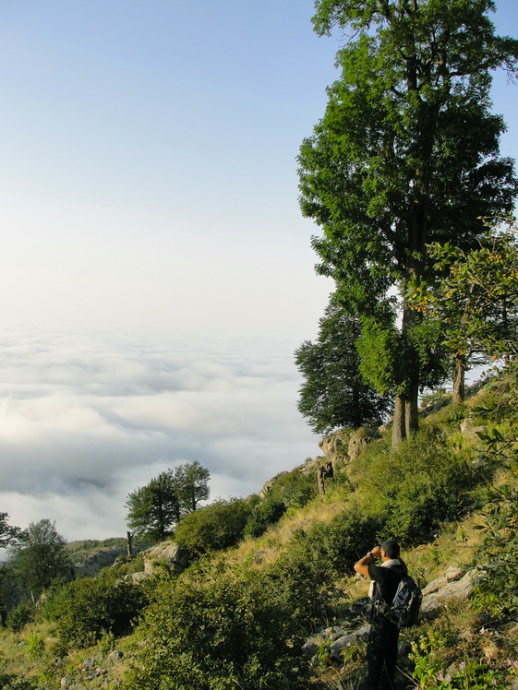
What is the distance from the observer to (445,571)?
816 cm

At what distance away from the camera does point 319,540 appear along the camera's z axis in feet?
35.7

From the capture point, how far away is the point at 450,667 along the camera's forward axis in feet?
16.6

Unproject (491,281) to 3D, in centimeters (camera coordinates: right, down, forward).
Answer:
(207, -56, 391)

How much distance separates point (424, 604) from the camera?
21.7ft

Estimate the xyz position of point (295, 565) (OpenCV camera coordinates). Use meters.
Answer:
(0.70, 4.32, 8.59)

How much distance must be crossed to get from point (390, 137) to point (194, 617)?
14925 millimetres

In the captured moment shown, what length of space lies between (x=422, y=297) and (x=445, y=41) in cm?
1445

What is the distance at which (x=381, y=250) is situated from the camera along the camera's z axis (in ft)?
49.3

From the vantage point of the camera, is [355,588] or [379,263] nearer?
[355,588]

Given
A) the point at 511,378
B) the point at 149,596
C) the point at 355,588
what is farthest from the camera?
the point at 355,588

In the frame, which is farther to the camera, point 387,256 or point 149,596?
point 387,256

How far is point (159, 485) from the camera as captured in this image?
44469 mm

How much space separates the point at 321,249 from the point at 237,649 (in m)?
13.2

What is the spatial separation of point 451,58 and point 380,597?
54.0ft

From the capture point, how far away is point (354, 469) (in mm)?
19094

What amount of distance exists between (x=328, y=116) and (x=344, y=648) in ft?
49.2

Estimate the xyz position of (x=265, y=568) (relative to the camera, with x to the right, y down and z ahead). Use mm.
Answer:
(156, 5417, 10641)

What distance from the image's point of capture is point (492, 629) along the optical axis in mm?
5406

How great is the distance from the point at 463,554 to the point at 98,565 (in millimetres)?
67110

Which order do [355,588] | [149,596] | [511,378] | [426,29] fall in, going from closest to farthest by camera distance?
[511,378], [149,596], [355,588], [426,29]

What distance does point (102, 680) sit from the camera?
30.8 ft
